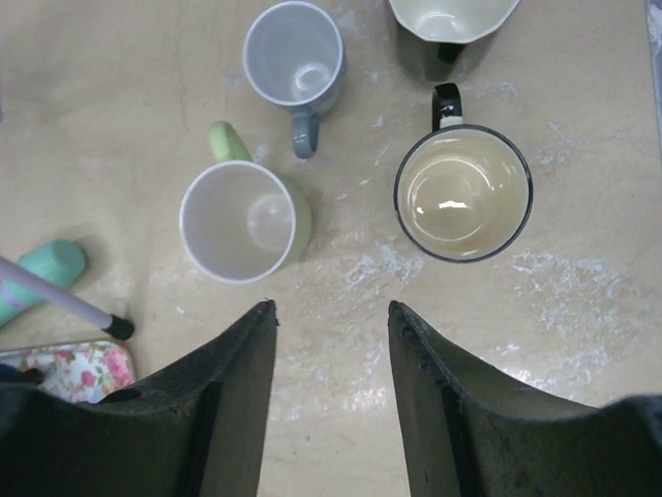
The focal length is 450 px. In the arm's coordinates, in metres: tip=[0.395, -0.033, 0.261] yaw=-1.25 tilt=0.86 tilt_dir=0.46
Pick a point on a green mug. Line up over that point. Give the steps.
Green mug: at (245, 212)
Spot straight below the gripper: (374, 294)
Gap right in the picture ≈ -0.111 m
Gap up in the picture ≈ 0.071 m
Picture right, in the arm's axes = (cos(yaw), sin(yaw)) = (cos(-1.25), sin(-1.25)) = (0.315, -0.949)
Picture up, in the arm's axes = (-sin(yaw), cos(yaw)) = (0.949, 0.315)
Move = gap right × picture right + gap up × picture up = -0.111 × (0.315, -0.949) + 0.071 × (0.949, 0.315) = (0.032, 0.128) m
Target = tip + move = (0.395, -0.033) + (0.032, 0.128) = (0.427, 0.095) m
Distance to move = √(0.032² + 0.128²) = 0.132 m
Lined up before the move (within 0.02 m)? 0.132 ≥ 0.02, so no
